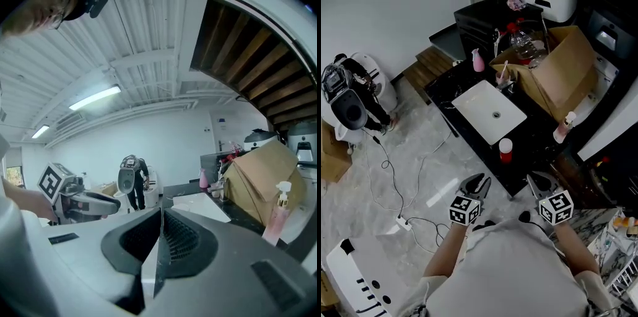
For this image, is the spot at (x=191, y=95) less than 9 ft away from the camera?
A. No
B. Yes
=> B
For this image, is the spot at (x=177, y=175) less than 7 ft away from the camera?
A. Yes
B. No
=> B
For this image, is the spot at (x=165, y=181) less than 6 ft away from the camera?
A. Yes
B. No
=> B
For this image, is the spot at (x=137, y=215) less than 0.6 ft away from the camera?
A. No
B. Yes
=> B
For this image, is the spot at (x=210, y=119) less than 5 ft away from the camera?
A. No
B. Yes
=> A
